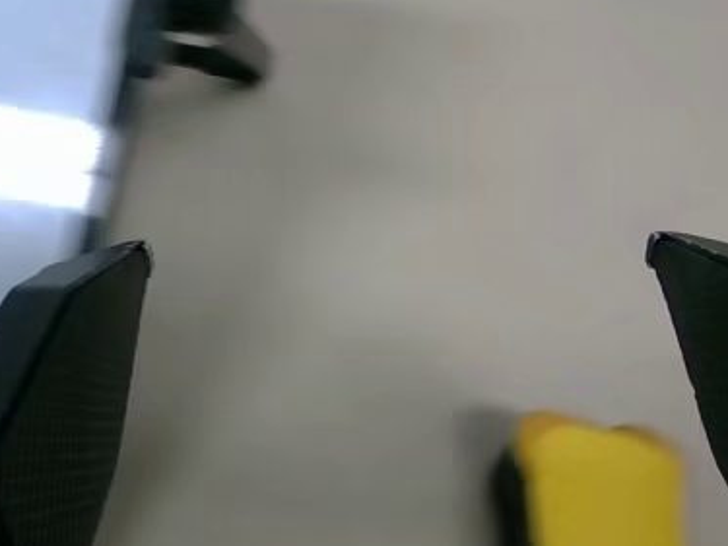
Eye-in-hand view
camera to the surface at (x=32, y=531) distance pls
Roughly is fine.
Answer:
Roughly 0.07 m
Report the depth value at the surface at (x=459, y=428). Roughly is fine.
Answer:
Roughly 0.20 m
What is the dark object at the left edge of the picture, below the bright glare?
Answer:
A dark gripper finger
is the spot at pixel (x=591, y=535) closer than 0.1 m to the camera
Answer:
No
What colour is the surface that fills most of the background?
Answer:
The surface is a pale greyish beige.
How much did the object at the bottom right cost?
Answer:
Can't tell from the photo
